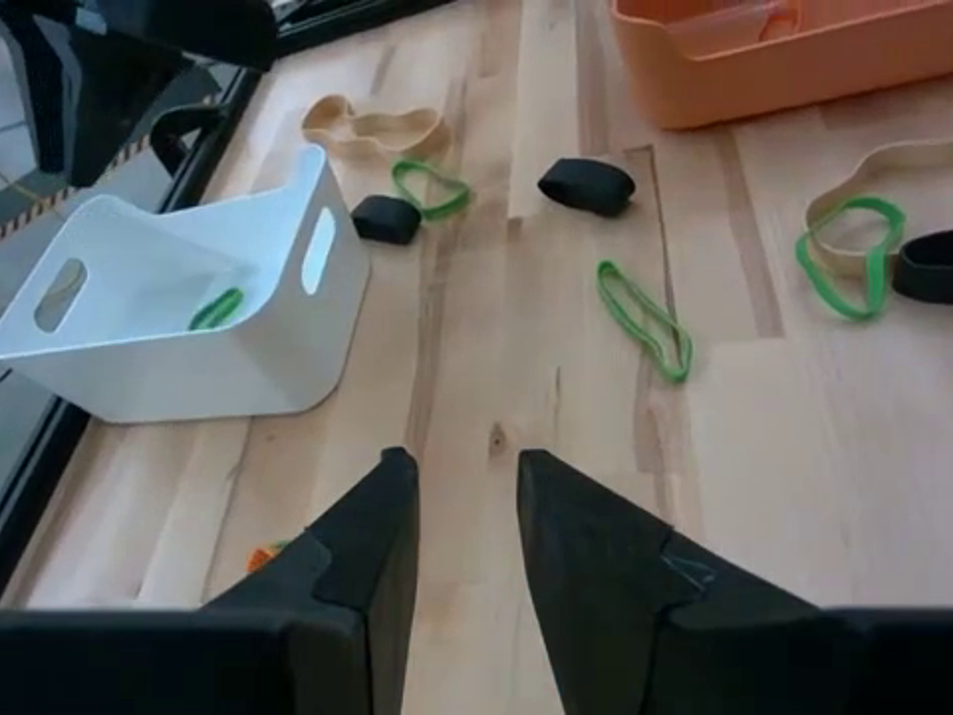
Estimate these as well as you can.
What's the forward offset of the white basket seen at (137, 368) from the fingertips along the tool axis (inches)?
8.5 inches from the fingertips.
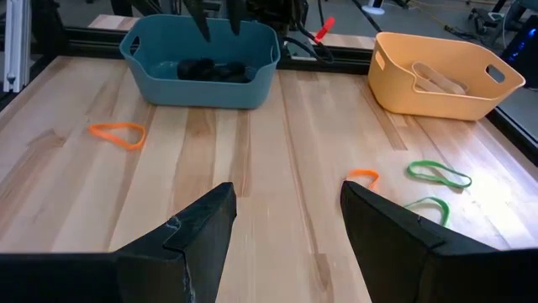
What's the forward offset of the teal basket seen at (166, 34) from the fingertips along the tool axis (inches)?
14.6 inches from the fingertips.
